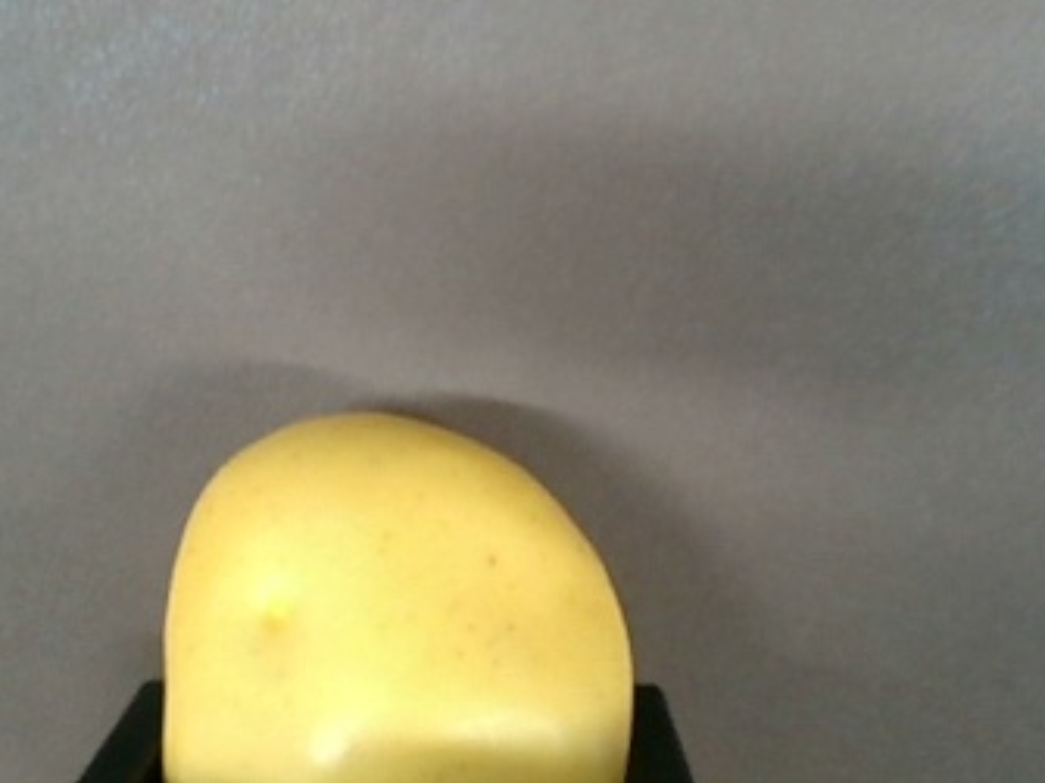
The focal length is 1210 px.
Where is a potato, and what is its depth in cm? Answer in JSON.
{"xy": [394, 631], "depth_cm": 12.9}
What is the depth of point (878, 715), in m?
0.16
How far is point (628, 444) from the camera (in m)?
0.15
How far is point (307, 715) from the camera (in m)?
0.13
